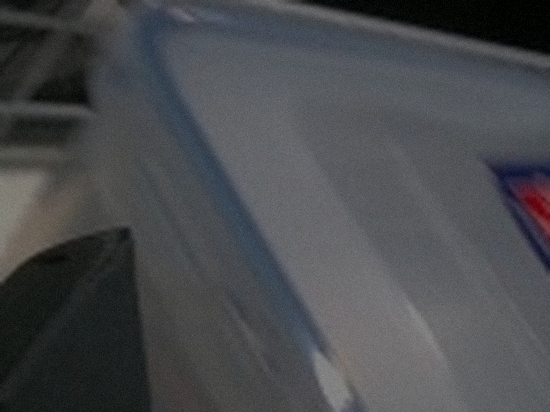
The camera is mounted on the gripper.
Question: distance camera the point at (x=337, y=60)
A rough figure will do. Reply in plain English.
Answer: About 7 inches.

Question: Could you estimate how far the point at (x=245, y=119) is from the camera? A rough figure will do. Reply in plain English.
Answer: I'd estimate 6 inches.

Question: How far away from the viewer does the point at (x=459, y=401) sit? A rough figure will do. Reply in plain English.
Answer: Looks like 5 inches.

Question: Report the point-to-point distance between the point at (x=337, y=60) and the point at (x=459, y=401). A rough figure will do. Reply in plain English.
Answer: Roughly 3 inches in a straight line.

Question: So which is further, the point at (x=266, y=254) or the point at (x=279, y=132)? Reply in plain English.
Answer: The point at (x=279, y=132) is the more distant one.

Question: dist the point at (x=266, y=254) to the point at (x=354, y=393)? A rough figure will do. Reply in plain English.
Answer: About 1 inch, straight-line.

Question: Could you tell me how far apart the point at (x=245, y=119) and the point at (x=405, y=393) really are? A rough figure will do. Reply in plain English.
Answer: It's about 2 inches.

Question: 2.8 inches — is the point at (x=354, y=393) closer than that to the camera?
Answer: Nope.

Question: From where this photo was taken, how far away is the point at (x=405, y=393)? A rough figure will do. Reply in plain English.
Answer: 5 inches.

